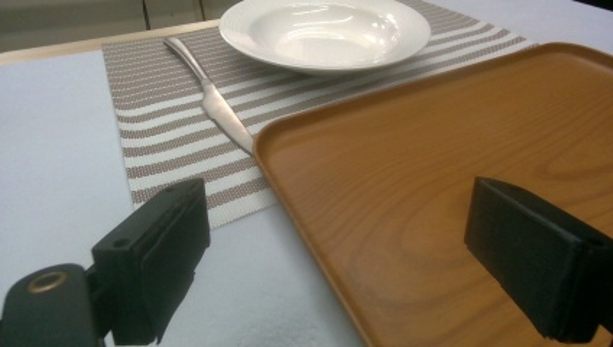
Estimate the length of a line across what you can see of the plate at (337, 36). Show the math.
Real size ~ 19.2 cm
Opposite edges: (223, 36), (428, 36)
Size in the image = 428 - 223 = 205 px
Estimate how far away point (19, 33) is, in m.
1.072
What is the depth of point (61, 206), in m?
0.187
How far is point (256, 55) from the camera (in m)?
0.262
